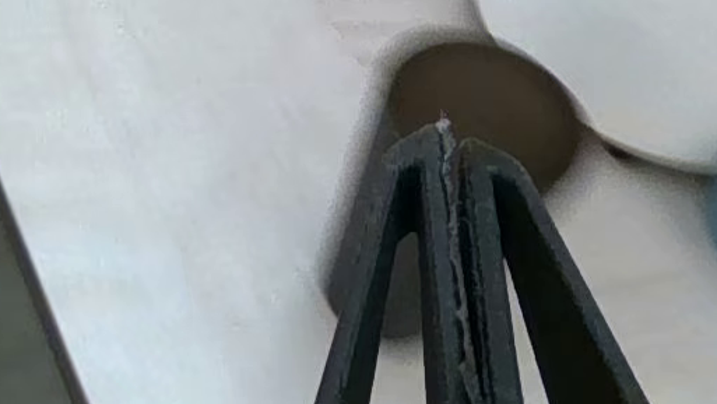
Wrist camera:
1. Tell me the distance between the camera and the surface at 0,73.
approx. 0.429 metres
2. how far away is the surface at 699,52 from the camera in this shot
approx. 0.425 metres
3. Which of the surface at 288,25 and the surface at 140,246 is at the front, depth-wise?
the surface at 140,246
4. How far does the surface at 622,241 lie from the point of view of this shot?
approx. 0.463 metres
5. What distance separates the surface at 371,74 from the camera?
approx. 0.496 metres
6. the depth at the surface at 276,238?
approx. 0.412 metres
